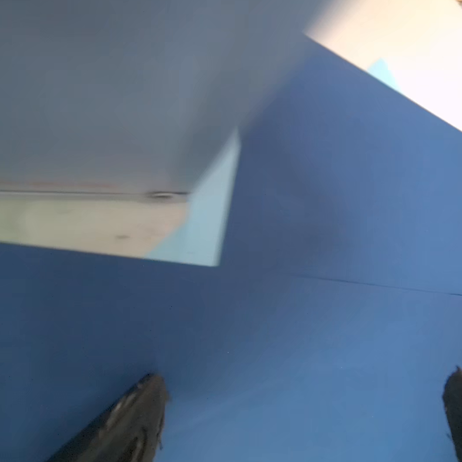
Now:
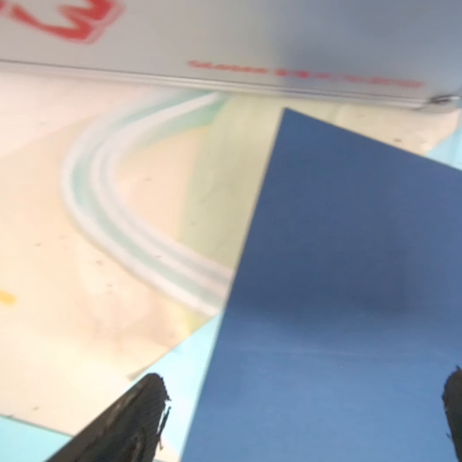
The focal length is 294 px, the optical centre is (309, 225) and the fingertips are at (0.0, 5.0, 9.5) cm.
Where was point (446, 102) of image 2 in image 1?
[166, 197]
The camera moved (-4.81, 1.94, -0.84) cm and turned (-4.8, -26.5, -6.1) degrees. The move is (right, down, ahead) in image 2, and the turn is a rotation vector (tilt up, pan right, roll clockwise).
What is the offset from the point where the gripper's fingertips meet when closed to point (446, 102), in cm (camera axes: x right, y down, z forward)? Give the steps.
Same point in image 1: (166, 197)
Lens distortion: small
With the camera's turn undone = (166, 197) rotated by (4.8, 26.5, 6.1) degrees = (316, 169)
Shift in x = 316 - 446 = -130 px
Pixels from centre = 316 - 309 = 7 px
Depth = (focal length · move right - pixels from centre · move ahead) / shift = (294 · (-4.81) - 7 · (-0.84)) / (-130) = (-1414.14 - (-5.88)) / (-130) = -1408.26 / (-130) = 10.8 cm
Right of the camera ≈ 5.0 cm
Down from the camera ≈ -4.3 cm
Offset = (right, down, depth) - fingertips = (5.0, -4.3, 10.8) - (0.0, 5.0, 9.5) = (5.0, -9.3, 1.3) cm
Is that point where the fingertips would close? no
